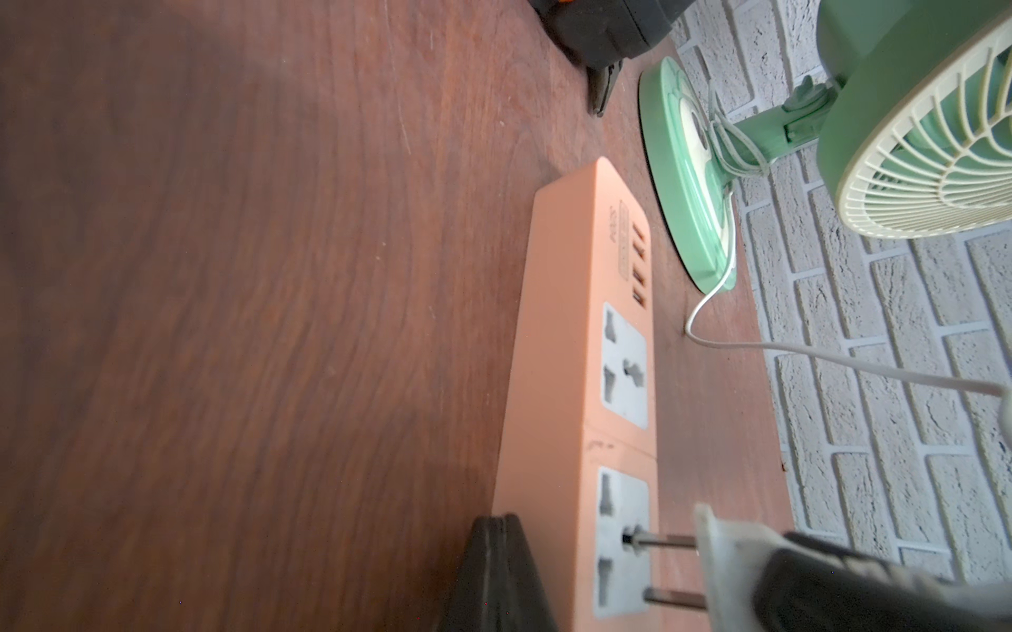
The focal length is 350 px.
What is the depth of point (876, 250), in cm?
50.8
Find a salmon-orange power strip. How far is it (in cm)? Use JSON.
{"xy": [570, 327], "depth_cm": 11.1}
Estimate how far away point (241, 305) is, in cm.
6.9
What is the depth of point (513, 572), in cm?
6.9
